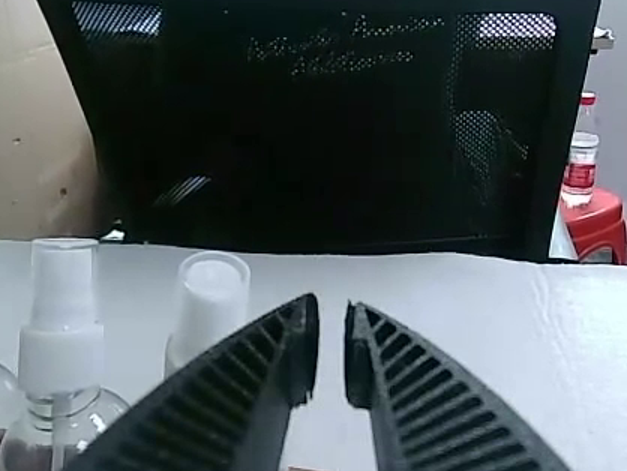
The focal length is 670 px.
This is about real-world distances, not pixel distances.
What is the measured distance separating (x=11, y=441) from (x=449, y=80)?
0.438 metres

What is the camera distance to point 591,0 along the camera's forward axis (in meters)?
0.477

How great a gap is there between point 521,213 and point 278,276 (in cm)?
27.0

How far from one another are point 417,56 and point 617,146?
198.7cm

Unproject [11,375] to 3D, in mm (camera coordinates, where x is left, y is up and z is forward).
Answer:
(95, -44, 224)

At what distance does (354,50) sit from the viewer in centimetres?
54.1

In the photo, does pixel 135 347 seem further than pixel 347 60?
No

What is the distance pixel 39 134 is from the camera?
1.365 meters

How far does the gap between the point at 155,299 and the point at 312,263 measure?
0.363ft

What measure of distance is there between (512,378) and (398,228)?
28.7cm

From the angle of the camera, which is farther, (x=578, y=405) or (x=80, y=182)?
(x=80, y=182)

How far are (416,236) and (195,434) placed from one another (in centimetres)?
56.0

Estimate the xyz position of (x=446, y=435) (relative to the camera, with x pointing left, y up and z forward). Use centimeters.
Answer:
(-1.8, -2.7, 9.3)

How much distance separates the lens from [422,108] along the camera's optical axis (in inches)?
22.37

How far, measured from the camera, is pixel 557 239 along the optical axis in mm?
676

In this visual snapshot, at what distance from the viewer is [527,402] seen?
35.4 cm

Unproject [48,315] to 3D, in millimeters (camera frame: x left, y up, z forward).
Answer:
(72, -22, 193)

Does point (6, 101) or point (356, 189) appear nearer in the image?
point (356, 189)

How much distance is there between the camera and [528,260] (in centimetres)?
64.7

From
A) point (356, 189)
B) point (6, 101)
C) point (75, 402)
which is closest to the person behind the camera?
point (75, 402)

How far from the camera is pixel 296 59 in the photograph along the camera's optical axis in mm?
555

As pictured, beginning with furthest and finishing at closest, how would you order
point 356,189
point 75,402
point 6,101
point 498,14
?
point 6,101 → point 356,189 → point 498,14 → point 75,402

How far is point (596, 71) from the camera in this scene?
2.176 metres
